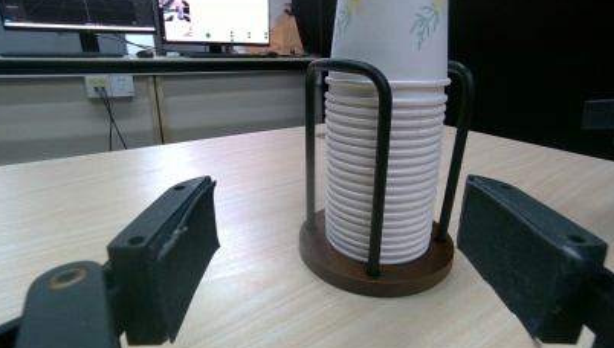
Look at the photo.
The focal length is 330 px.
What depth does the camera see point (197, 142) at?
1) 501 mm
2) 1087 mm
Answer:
1)
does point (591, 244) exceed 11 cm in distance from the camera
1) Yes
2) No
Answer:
2)
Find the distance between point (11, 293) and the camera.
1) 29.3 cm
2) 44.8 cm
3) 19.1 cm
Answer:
3)
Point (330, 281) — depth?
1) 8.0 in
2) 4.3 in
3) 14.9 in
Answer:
1)
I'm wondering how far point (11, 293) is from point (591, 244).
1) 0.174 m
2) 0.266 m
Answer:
2)
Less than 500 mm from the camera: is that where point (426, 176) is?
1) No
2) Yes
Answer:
2)
